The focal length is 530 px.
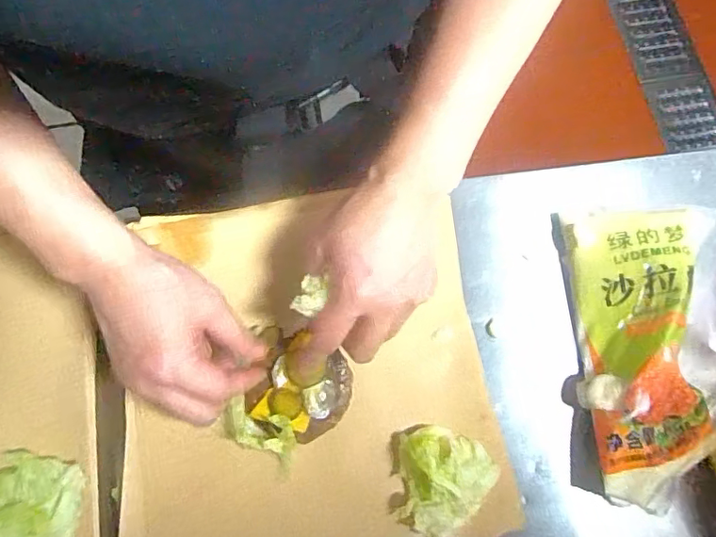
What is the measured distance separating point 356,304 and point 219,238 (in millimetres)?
191

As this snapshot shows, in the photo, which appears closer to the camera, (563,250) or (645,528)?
(563,250)

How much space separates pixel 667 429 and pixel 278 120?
0.386m

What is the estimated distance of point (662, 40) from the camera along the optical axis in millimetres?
1619

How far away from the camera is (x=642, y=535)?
720 mm

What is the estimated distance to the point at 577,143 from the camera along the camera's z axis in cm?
162.6

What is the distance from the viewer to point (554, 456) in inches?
30.41

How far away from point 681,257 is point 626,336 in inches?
3.22

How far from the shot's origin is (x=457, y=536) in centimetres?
42.5

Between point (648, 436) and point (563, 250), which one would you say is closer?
point (648, 436)

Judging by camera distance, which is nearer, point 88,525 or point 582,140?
point 88,525

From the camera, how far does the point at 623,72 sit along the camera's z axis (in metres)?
1.575

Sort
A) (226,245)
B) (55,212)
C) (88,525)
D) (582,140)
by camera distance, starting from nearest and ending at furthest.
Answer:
1. (55,212)
2. (88,525)
3. (226,245)
4. (582,140)

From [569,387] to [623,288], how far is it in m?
0.101

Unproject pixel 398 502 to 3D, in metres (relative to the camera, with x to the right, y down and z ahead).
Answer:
(0.031, 0.187, 0.438)

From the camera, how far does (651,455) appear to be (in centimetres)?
44.3

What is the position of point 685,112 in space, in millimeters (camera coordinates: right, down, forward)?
(950, -458, 1586)

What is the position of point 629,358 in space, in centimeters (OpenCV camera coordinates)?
(22.2, 7.3, 45.3)

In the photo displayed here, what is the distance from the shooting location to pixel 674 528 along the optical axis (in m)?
0.689

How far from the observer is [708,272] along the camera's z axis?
534 mm

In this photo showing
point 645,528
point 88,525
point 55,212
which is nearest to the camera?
point 55,212

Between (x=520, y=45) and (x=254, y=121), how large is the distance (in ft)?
0.617

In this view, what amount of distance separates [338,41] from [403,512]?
350 mm
